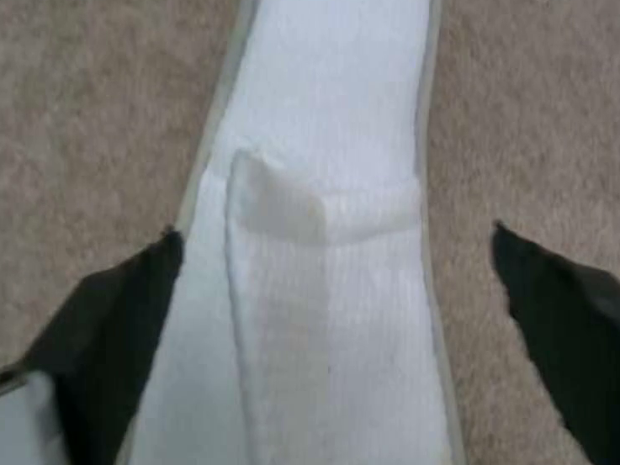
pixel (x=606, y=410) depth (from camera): 84 millimeters
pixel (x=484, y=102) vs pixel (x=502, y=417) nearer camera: pixel (x=502, y=417)
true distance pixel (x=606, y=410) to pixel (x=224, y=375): 110 millimeters
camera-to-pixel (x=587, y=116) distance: 203 millimeters
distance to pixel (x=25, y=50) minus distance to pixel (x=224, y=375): 34 millimeters
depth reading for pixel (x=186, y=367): 143 millimeters
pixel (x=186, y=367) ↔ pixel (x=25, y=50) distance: 128 millimeters
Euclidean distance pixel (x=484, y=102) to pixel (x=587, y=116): 55 millimeters
